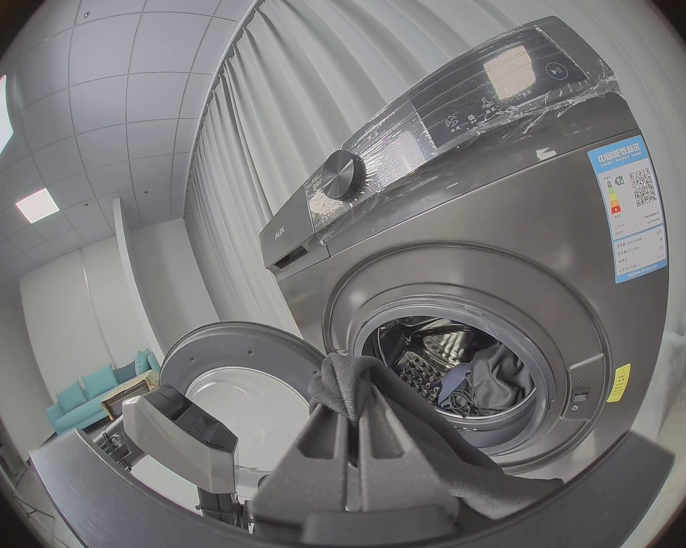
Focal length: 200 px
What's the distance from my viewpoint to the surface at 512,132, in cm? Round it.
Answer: The depth is 11 cm.
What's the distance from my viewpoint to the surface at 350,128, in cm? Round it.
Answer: The depth is 76 cm.
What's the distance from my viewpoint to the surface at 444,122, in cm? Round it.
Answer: The depth is 14 cm.
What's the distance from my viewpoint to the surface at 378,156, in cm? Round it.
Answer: The depth is 19 cm.
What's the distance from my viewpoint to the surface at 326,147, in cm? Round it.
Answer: The depth is 84 cm.
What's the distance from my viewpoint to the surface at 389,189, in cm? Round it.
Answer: The depth is 19 cm.
